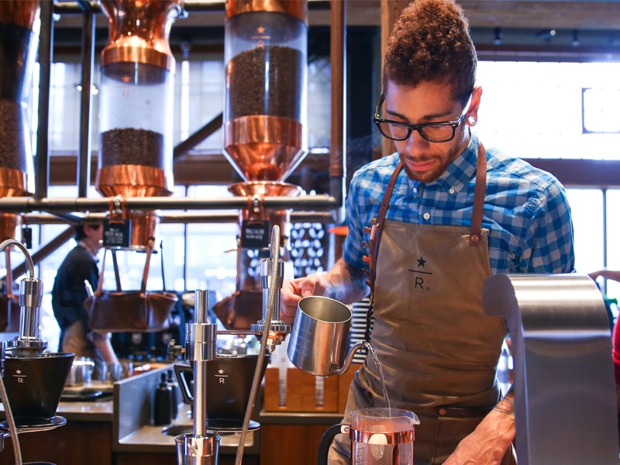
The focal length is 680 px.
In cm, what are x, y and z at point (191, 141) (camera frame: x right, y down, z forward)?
(-121, -92, 693)

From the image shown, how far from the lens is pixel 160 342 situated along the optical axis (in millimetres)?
4969

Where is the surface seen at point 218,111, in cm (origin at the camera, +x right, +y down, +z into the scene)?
(-112, -149, 838)

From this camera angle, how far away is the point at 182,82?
8.41m

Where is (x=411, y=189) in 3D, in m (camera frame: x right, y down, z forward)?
(0.23, -0.10, 1.55)

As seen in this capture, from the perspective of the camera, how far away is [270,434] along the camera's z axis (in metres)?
2.59

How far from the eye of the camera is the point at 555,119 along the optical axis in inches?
276

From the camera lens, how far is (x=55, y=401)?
116cm

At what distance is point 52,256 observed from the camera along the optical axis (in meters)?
8.35

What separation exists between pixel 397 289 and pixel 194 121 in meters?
7.26

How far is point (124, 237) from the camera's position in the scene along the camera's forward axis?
6.52 ft

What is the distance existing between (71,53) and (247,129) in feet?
23.2

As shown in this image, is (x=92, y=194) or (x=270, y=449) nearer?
(x=270, y=449)

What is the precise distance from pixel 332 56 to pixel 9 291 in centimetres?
123

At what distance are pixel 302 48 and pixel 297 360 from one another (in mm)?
1246

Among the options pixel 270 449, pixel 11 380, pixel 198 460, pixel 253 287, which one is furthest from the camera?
pixel 270 449

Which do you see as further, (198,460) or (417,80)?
(417,80)

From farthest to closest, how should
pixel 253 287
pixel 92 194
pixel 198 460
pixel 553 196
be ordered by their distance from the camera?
pixel 92 194 > pixel 253 287 > pixel 553 196 > pixel 198 460

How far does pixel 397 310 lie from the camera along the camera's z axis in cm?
149

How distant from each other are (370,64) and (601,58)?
7.79 feet

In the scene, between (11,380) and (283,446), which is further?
(283,446)

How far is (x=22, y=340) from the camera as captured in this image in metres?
1.16

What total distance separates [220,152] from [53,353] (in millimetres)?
6896
